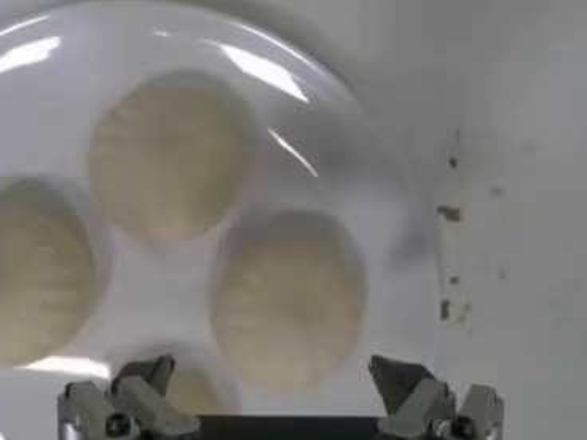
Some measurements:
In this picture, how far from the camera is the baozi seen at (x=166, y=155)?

Around 280 millimeters

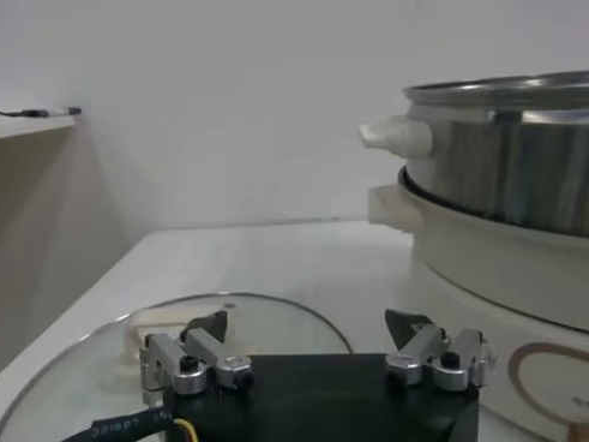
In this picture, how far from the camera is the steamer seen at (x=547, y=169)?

Around 203 millimeters

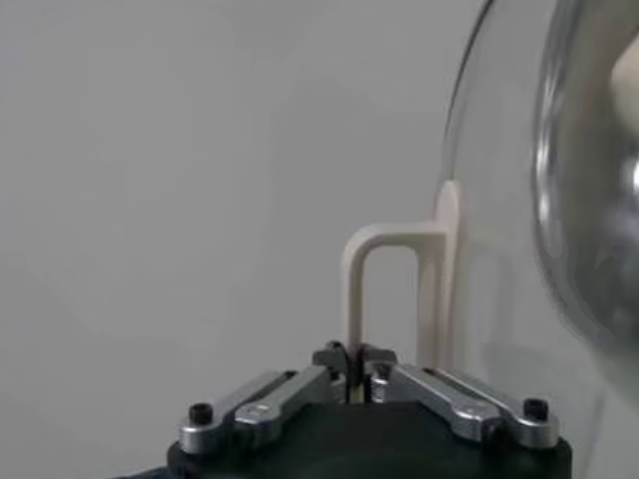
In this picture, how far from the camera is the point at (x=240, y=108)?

Around 562 millimeters

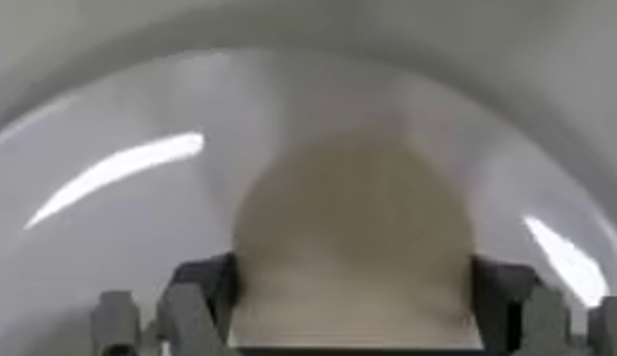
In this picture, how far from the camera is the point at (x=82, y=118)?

Around 270 millimeters

